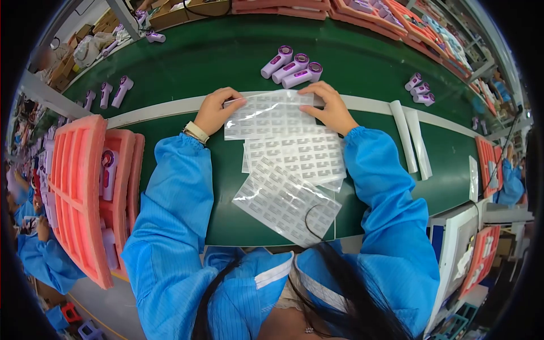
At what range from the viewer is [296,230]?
334 mm

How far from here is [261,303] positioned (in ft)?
0.504

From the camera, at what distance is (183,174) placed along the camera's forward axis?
0.904ft

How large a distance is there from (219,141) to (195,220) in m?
0.167

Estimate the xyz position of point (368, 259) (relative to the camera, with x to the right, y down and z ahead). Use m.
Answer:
(0.132, 0.119, 0.192)

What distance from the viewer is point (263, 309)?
147mm

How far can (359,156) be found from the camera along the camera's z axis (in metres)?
0.292

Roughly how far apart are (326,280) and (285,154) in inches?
9.68

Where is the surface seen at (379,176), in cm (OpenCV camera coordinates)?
(20.4, 0.7, 28.8)

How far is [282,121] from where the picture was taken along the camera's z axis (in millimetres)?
360

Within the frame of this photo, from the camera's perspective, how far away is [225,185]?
342 millimetres

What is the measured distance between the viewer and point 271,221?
335 mm

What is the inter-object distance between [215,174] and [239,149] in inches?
2.80

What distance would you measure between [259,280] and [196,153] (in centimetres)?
24.2

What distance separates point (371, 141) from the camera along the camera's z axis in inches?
11.36

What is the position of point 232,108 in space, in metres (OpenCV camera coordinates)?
(-0.078, -0.127, 0.322)
